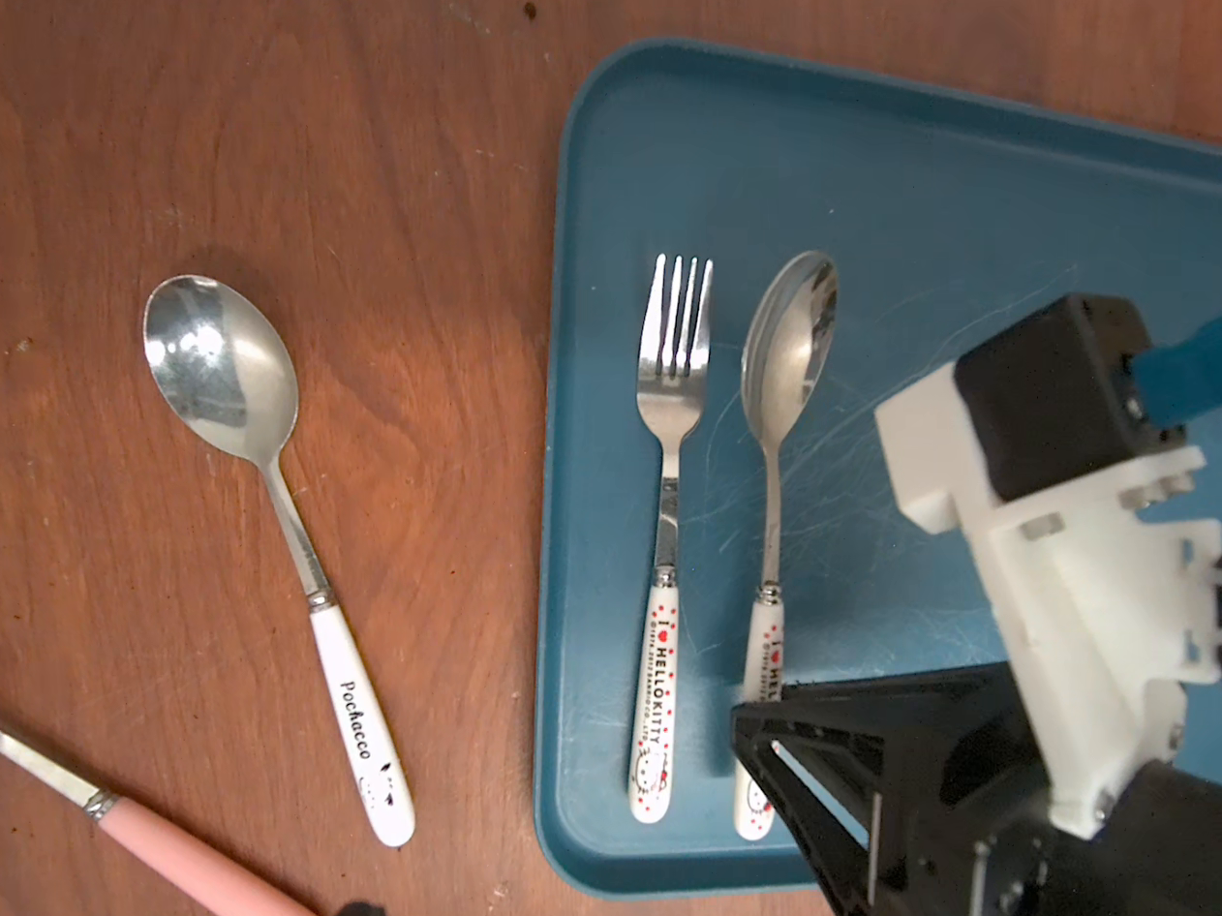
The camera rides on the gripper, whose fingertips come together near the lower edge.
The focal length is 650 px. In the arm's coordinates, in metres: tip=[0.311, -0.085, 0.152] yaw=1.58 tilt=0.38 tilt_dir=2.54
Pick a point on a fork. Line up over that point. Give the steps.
Fork: at (677, 335)
Where the gripper would land: (559, 630)
Gap right in the picture ≈ 0.040 m
Gap up in the picture ≈ 0.093 m
Picture right, in the arm's axes = (cos(yaw), sin(yaw)) = (cos(1.58), sin(1.58)) = (-0.009, 1.000)
Picture up, in the arm's axes = (-sin(yaw), cos(yaw)) = (-1.000, -0.009)
Move = gap right * picture right + gap up * picture up = 0.040 * (-0.009, 1.000) + 0.093 * (-1.000, -0.009) = (-0.093, 0.039) m
Target = tip + move = (0.311, -0.085) + (-0.093, 0.039) = (0.218, -0.046) m
Length of the move = sqrt((-0.093)^2 + 0.039^2) = 0.101 m
Lined up to begin with (within 0.02 m)? 0.101 >= 0.02, so no
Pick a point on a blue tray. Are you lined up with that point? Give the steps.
Blue tray: at (974, 206)
Where the gripper would land: (559, 630)
Gap right in the picture ≈ 0.151 m
Gap up in the picture ≈ 0.138 m
Picture right, in the arm's axes = (cos(yaw), sin(yaw)) = (cos(1.58), sin(1.58)) = (-0.009, 1.000)
Picture up, in the arm's axes = (-sin(yaw), cos(yaw)) = (-1.000, -0.009)
Move = gap right * picture right + gap up * picture up = 0.151 * (-0.009, 1.000) + 0.138 * (-1.000, -0.009) = (-0.139, 0.150) m
Target = tip + move = (0.311, -0.085) + (-0.139, 0.150) = (0.172, 0.065) m
Length of the move = sqrt((-0.139)^2 + 0.150^2) = 0.205 m
Lined up (within 0.02 m)? 0.205 >= 0.02, so no
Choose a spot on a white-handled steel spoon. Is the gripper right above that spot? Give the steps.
White-handled steel spoon: at (219, 359)
Where the gripper would land: (559, 630)
Gap right in the picture ≈ -0.092 m
Gap up in the picture ≈ 0.082 m
Picture right, in the arm's axes = (cos(yaw), sin(yaw)) = (cos(1.58), sin(1.58)) = (-0.009, 1.000)
Picture up, in the arm's axes = (-sin(yaw), cos(yaw)) = (-1.000, -0.009)
Move = gap right * picture right + gap up * picture up = -0.092 * (-0.009, 1.000) + 0.082 * (-1.000, -0.009) = (-0.081, -0.093) m
Target = tip + move = (0.311, -0.085) + (-0.081, -0.093) = (0.230, -0.178) m
Length of the move = sqrt((-0.081)^2 + (-0.093)^2) = 0.123 m
Lined up (within 0.02 m)? 0.123 >= 0.02, so no
